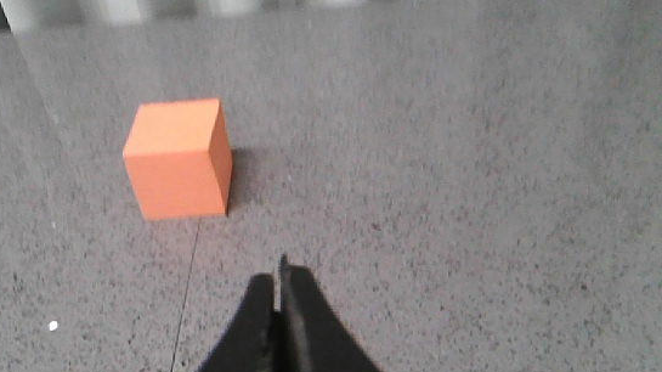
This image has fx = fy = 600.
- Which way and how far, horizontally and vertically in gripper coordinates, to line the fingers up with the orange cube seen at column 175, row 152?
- left by 6.8 cm, then down by 6.8 cm
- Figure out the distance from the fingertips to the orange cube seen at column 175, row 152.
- roughly 28.7 cm
